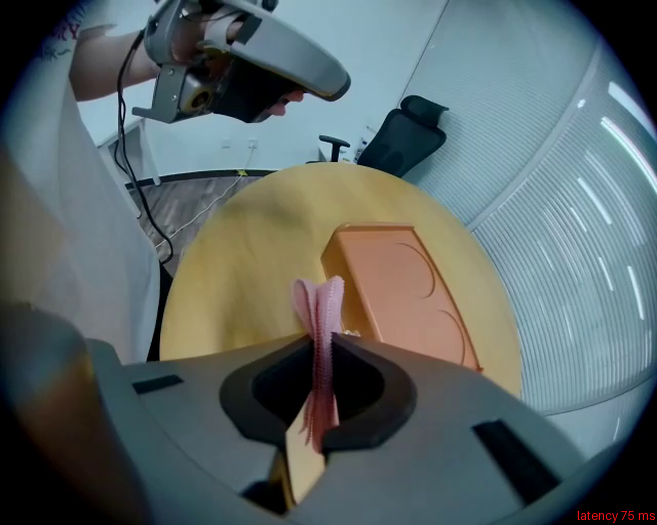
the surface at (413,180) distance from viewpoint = 103.1 centimetres
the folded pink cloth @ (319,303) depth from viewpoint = 10.4 centimetres
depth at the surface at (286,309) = 19.5 centimetres
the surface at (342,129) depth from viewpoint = 127.8 centimetres
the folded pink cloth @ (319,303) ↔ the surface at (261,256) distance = 15.6 centimetres
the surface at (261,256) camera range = 22.3 centimetres
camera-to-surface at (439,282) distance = 20.5 centimetres
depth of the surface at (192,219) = 102.0 centimetres
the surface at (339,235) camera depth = 19.1 centimetres
